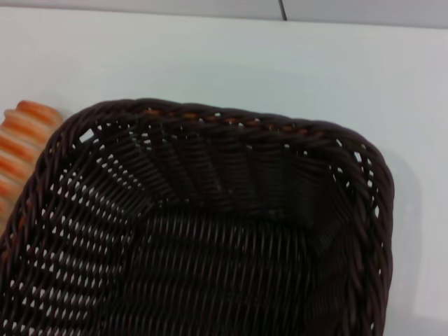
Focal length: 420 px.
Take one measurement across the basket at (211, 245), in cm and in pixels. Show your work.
Real size: about 20.4 cm
Edge pixels: (10, 217), (392, 217)
Size in pixels = 392 - 10 = 382 px
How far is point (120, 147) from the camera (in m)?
0.270
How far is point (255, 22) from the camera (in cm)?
38.8
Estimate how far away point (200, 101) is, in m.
0.368
